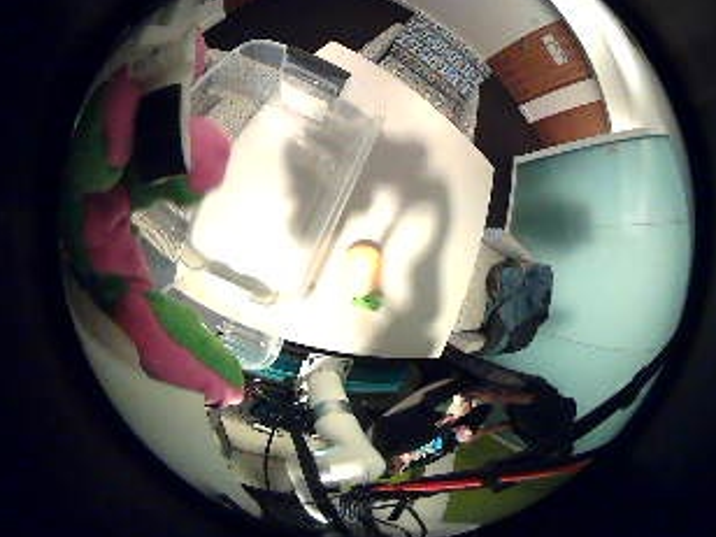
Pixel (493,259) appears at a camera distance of 1.098 metres.
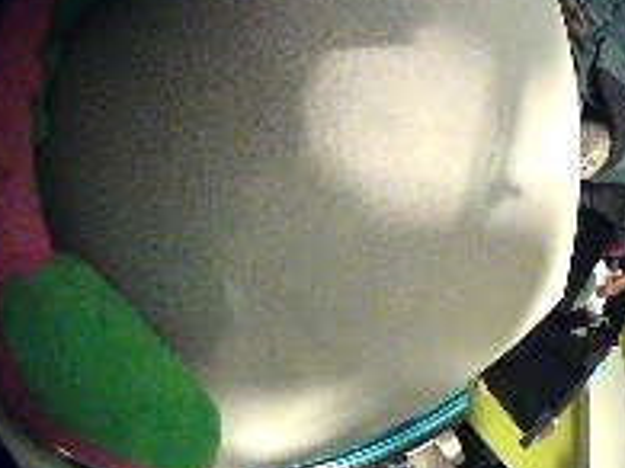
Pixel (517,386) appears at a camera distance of 0.497 metres.
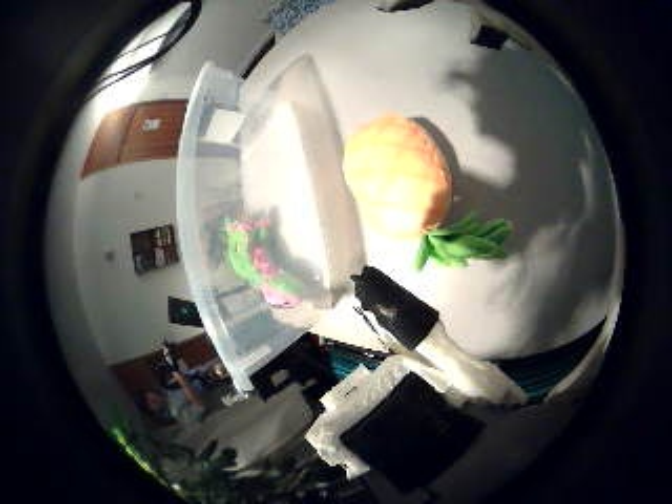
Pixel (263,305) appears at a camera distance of 0.145 metres.
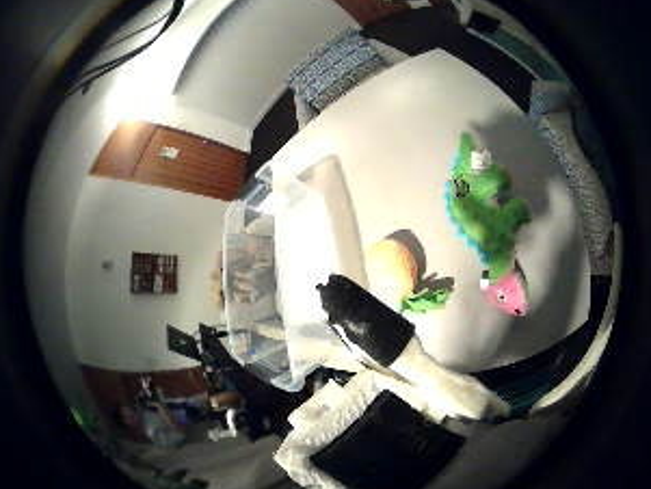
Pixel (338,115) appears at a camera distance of 0.452 metres.
